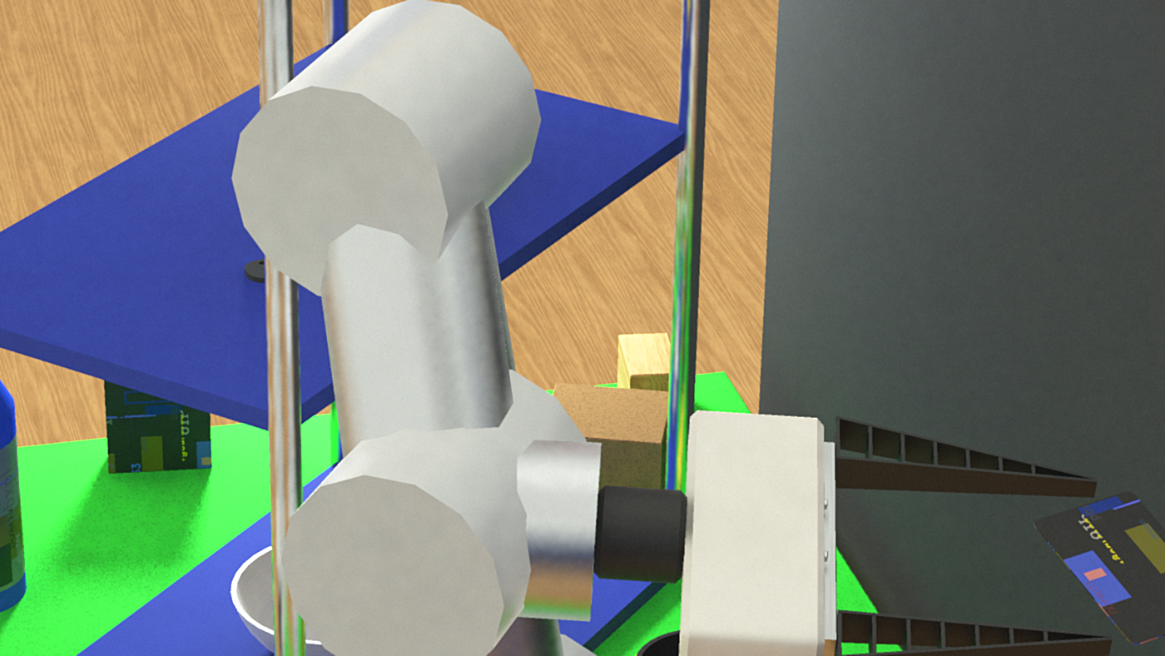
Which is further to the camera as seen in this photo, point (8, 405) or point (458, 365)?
point (8, 405)

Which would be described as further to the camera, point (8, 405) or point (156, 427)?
point (156, 427)

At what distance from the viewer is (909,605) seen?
7.261 feet

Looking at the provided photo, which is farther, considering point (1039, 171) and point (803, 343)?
point (803, 343)

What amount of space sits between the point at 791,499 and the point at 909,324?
2.086ft

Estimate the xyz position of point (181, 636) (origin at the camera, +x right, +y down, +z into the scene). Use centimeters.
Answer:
(-25.0, 19.3, 211.2)

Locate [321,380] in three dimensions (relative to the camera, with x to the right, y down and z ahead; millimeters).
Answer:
(-136, 28, 1763)

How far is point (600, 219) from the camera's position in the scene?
4.746m

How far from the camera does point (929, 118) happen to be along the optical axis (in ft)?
6.834

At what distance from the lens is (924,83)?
2.086 meters

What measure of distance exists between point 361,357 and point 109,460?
2.710 feet

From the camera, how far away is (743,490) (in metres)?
1.539

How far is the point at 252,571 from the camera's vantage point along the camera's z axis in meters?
2.111

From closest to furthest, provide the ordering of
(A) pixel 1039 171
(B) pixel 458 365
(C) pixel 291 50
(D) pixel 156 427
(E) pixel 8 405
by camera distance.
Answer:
(B) pixel 458 365
(C) pixel 291 50
(A) pixel 1039 171
(E) pixel 8 405
(D) pixel 156 427

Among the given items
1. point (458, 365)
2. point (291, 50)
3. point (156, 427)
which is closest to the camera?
point (458, 365)

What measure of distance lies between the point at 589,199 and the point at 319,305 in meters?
0.205

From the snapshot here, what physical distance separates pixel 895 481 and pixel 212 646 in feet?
2.172

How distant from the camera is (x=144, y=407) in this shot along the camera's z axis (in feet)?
7.532

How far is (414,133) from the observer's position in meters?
1.497

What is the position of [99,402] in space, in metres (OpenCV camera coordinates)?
(-0.606, 0.093, 4.238)

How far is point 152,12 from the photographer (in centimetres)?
540.3

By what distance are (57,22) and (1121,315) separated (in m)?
3.741

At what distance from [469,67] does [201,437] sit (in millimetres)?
809
